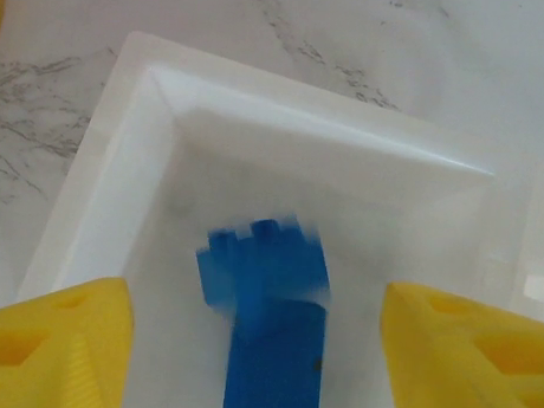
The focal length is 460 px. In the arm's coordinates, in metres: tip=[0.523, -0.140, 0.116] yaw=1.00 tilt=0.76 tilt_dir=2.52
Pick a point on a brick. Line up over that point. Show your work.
Brick: at (266, 271)
Where the gripper would land: (251, 295)
Offset right in the picture ≈ 0.004 m
Offset up in the picture ≈ 0.007 m
Picture right, in the arm's axes = (cos(yaw), sin(yaw)) = (cos(1.00), sin(1.00)) = (0.540, 0.841)
Picture up, in the arm's axes = (-sin(yaw), cos(yaw)) = (-0.841, 0.540)
Move = offset right × picture right + offset up × picture up = 0.004 × (0.540, 0.841) + 0.007 × (-0.841, 0.540) = (-0.004, 0.007) m
Goal = tip + move = (0.523, -0.140) + (-0.004, 0.007) = (0.519, -0.133) m
Length of the move = √((-0.004)² + 0.007²) = 0.008 m
Already lined up (within 0.02 m)? 0.008 < 0.02, so yes
